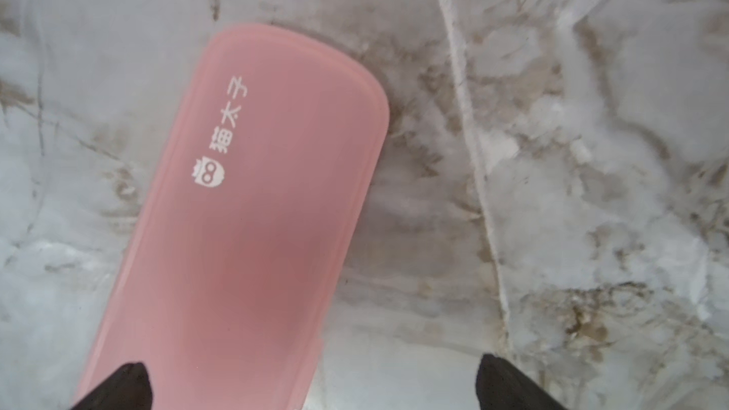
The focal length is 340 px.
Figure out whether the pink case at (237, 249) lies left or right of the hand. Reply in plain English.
I'd say left.
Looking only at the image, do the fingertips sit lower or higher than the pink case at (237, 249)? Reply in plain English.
The fingertips are lower in the image.
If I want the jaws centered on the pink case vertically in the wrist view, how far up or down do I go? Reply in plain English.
About 0.3 centimetres up.
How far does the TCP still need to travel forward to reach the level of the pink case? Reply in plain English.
5.0 centimetres along the approach axis.
